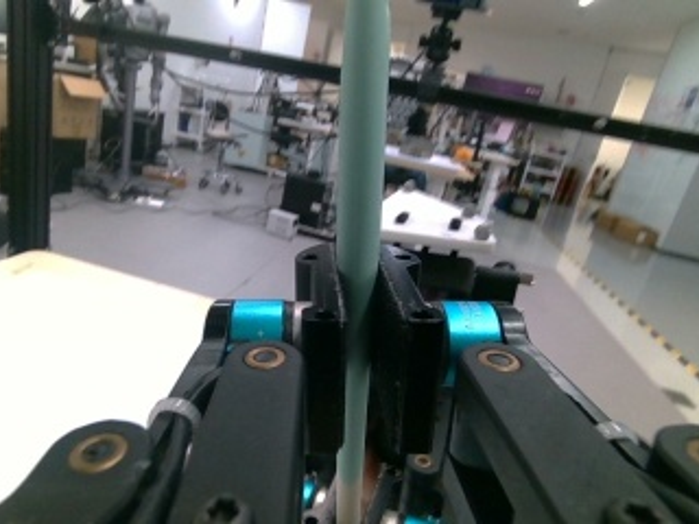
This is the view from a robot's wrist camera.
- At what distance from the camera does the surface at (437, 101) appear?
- 1.008 m
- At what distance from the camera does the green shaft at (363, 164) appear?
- 0.087 m
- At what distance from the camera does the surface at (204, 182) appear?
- 3.971 m
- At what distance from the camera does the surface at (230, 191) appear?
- 4.040 m
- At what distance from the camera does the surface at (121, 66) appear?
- 3.035 m
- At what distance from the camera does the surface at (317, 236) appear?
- 3.214 m
